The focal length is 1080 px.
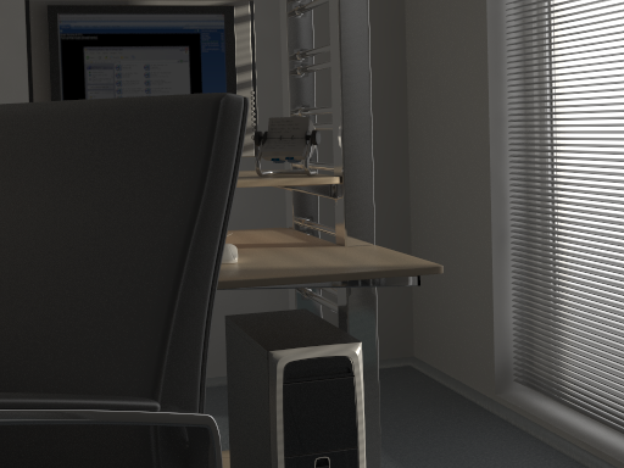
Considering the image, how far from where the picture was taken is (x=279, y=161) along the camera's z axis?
2493 millimetres

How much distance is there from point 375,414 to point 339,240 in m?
0.41

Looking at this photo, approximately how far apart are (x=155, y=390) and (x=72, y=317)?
0.17 m

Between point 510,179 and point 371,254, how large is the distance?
4.98 feet

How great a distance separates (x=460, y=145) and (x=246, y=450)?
71.8 inches

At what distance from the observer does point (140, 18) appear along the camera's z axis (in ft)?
8.29

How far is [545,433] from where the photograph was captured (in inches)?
133

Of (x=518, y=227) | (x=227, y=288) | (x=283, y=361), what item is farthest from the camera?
(x=518, y=227)

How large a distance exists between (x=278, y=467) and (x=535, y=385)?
5.44ft

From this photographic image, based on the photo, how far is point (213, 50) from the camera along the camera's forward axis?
2.56 meters

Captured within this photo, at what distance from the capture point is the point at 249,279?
197 cm

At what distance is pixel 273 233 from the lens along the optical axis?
279 cm

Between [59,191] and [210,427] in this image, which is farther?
[59,191]

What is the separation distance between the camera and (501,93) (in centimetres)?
367

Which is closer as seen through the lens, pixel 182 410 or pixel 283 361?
pixel 182 410

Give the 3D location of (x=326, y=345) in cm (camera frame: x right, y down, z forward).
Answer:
(3, 23, 221)

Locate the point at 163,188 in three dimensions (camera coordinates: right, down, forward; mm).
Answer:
(-171, -54, 1271)

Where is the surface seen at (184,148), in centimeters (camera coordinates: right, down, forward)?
(-15, -10, 126)

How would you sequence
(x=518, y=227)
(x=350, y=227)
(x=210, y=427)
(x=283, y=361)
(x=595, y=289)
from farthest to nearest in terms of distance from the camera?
(x=518, y=227), (x=595, y=289), (x=350, y=227), (x=283, y=361), (x=210, y=427)

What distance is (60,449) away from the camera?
1.31 meters

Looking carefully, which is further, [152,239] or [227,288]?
[227,288]

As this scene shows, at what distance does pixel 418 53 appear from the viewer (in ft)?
14.0

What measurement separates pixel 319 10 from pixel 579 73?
127 centimetres
